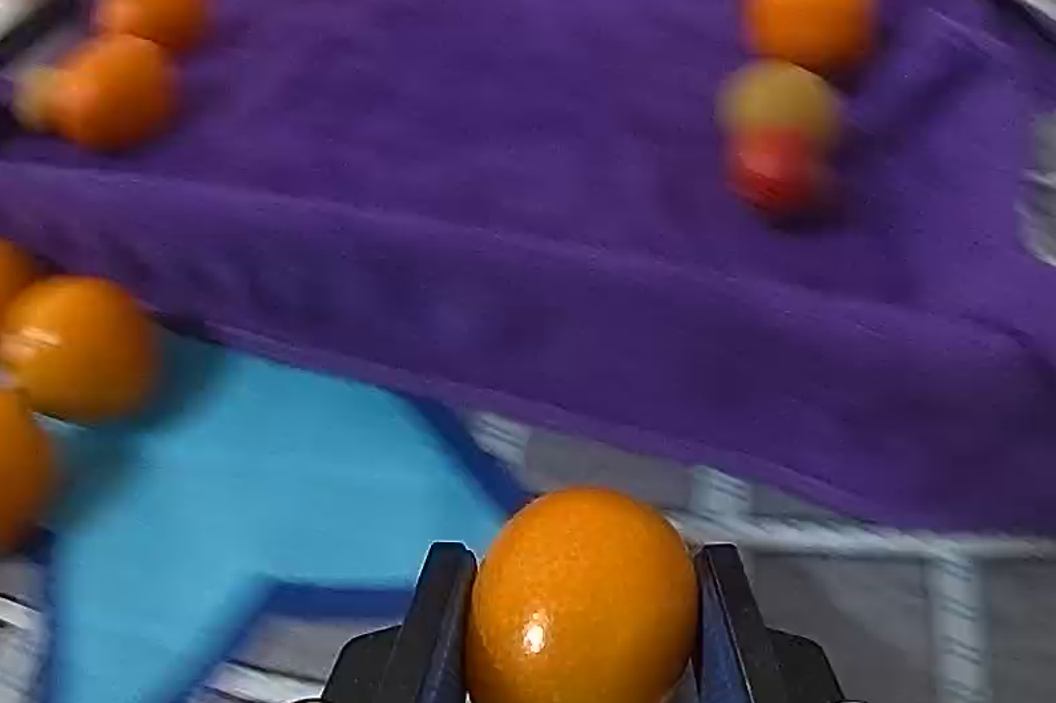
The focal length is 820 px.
If you use the orange seen at (584, 597) as a reference, is the yellow-green fruit seen at (769, 93) on the left or the right in the photo?
right
Should the red fruit seen at (777, 172) be slid right or left to be centred horizontally, assuming the camera doesn't move?
left
If the robot picked up the purple towel seen at (436, 165), would it need to carry it left or right to reach the yellow-green fruit seen at (769, 93)?
right
Relative to the orange seen at (584, 597), is the yellow-green fruit seen at (769, 93) up or down in the image?
up
So the gripper opens to 0.4 inches. Is the red fruit seen at (777, 172) narrow enough for it? Reply YES or NO.
NO
For the orange seen at (584, 597) to reach the red fruit seen at (777, 172), which depth direction relative to the camera is needed: farther or closer?
farther
